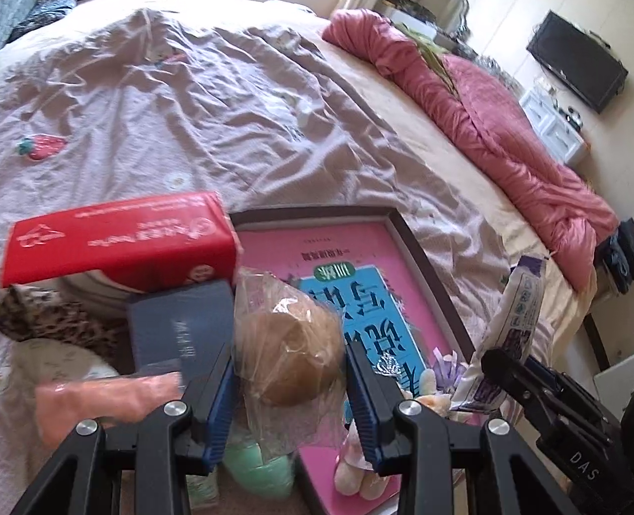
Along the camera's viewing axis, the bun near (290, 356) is 9.2 cm out.
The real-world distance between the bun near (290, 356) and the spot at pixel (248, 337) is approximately 1.6 cm.
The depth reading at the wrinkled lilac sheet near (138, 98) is 35.9 cm.
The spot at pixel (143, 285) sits 17.7 cm from the camera.
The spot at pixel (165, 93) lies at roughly 38.6 cm from the camera.
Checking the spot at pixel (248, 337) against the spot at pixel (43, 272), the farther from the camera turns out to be the spot at pixel (43, 272).
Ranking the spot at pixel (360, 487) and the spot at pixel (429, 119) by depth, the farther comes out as the spot at pixel (429, 119).
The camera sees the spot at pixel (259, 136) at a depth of 41.2 cm.
